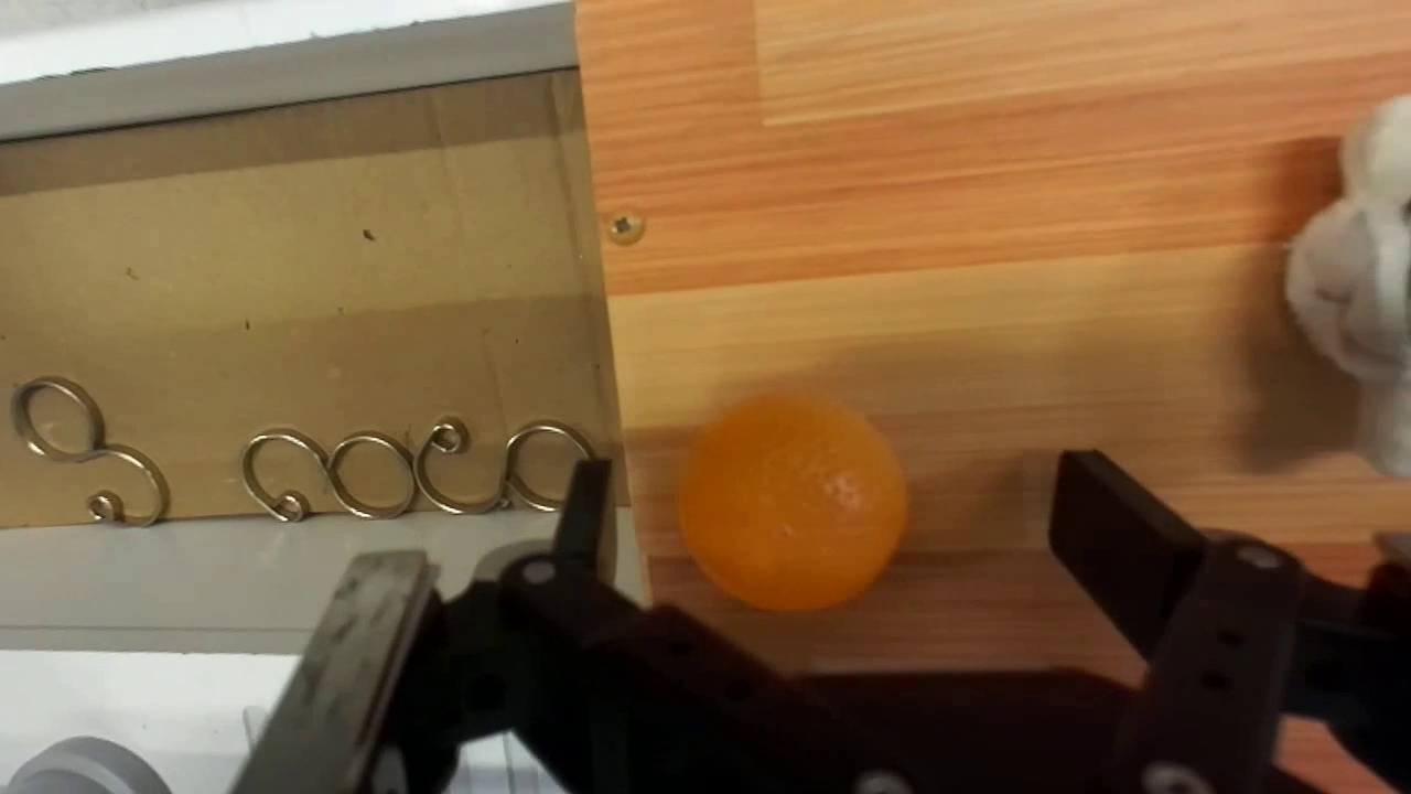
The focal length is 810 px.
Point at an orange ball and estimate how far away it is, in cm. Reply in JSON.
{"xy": [790, 497], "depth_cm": 14.6}
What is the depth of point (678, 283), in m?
0.171
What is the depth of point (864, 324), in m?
0.167
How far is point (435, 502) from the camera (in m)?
0.301
